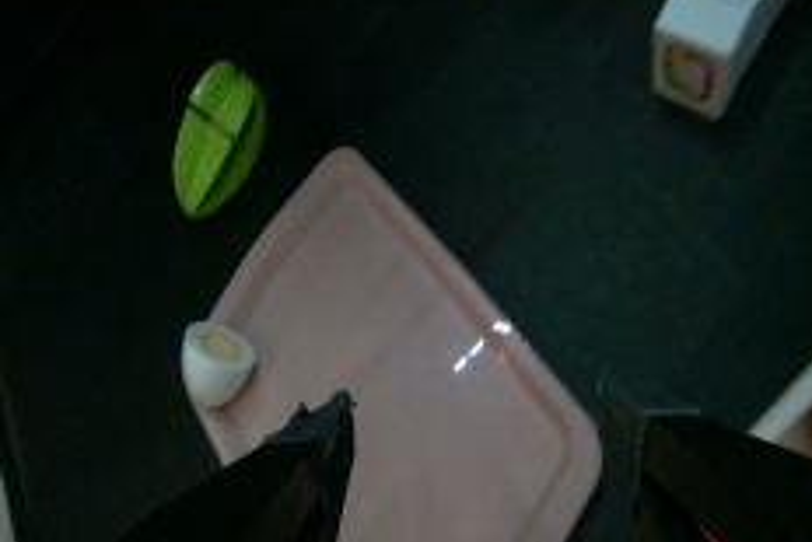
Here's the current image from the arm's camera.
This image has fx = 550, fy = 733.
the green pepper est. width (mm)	47
